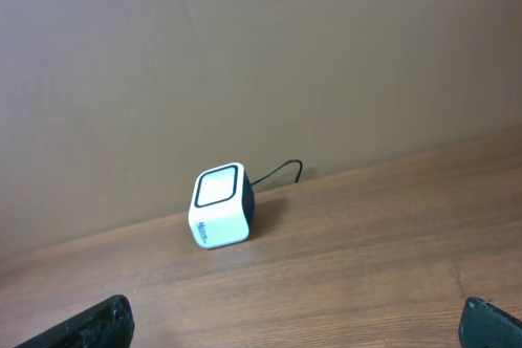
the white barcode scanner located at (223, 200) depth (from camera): 51 cm
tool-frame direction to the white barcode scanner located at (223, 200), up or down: Down
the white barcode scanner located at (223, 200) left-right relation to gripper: Left
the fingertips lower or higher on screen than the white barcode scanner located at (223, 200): Lower
